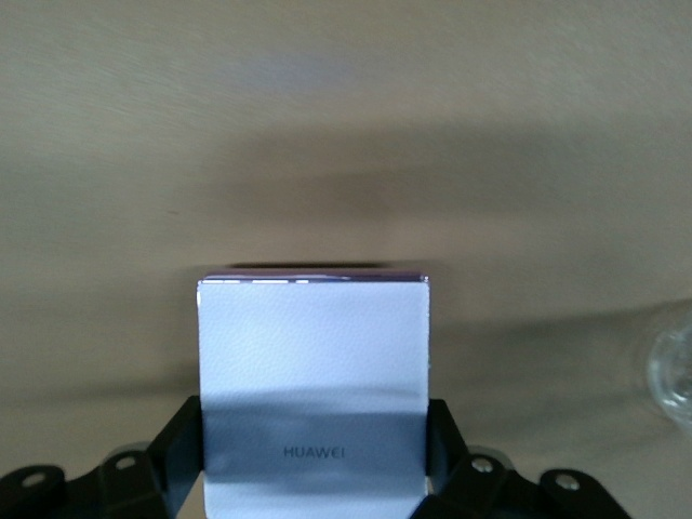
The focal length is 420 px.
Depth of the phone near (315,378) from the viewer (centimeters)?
~13.5 centimeters

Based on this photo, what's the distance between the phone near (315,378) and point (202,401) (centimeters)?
~3.8 centimeters

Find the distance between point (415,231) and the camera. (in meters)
~0.153 meters

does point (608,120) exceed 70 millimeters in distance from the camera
yes

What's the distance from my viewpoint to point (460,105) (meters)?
~0.141 meters

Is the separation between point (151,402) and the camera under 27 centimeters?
yes

